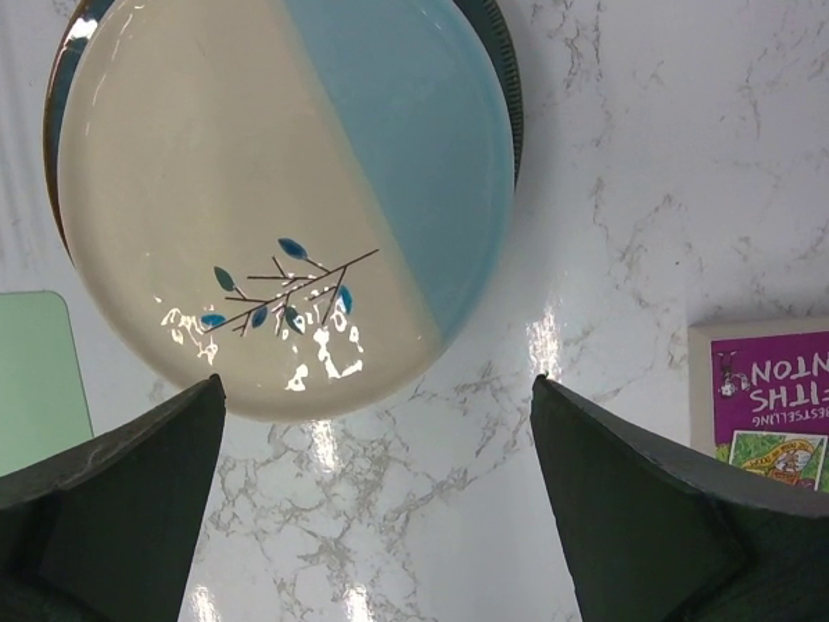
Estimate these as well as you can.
Q1. how far the purple book located at (760,374) from gripper fingers
A1. 18.5cm

Q2. How far is the plate located at (284,171) beyond where the jaws currently end, along the gripper axis?
A2. 12.1cm

Q3. Which way, and how far, should the hand shift sideways to be centered on the plate located at (284,171)?
A3. left 4.0cm

